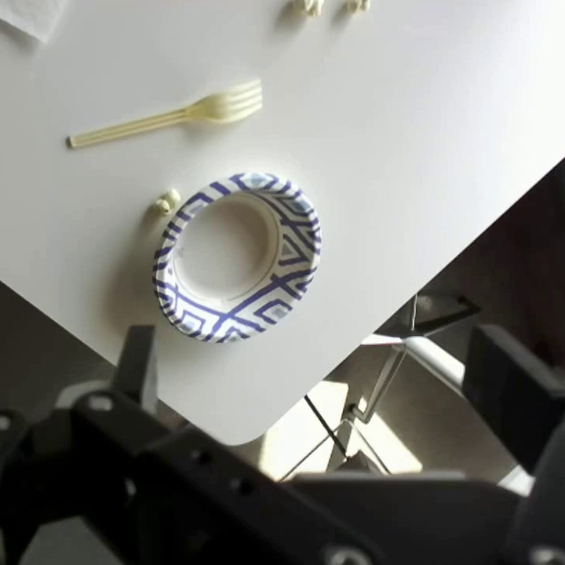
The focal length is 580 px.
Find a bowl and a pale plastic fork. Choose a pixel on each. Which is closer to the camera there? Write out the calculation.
Bowl: at (237, 253), depth ≈ 50.5 cm
Pale plastic fork: at (226, 107), depth ≈ 42.8 cm
Compare the depths: 42.8 < 50.5
Answer: pale plastic fork
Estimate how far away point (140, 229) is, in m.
0.458
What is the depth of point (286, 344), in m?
0.576
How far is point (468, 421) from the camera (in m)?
1.942
